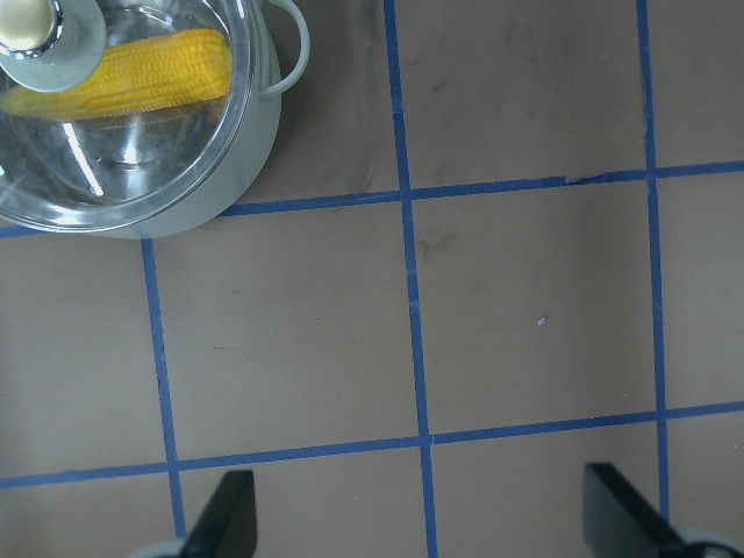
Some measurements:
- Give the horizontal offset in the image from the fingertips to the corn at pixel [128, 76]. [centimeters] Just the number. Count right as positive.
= -19.5
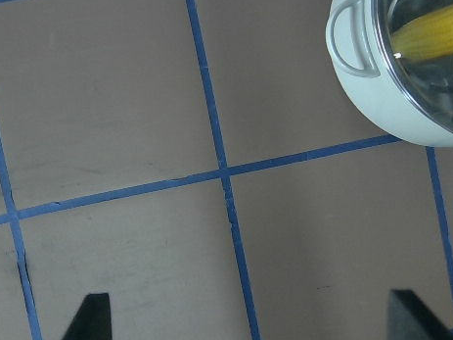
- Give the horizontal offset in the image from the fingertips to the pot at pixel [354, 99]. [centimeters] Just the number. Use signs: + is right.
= +14.1
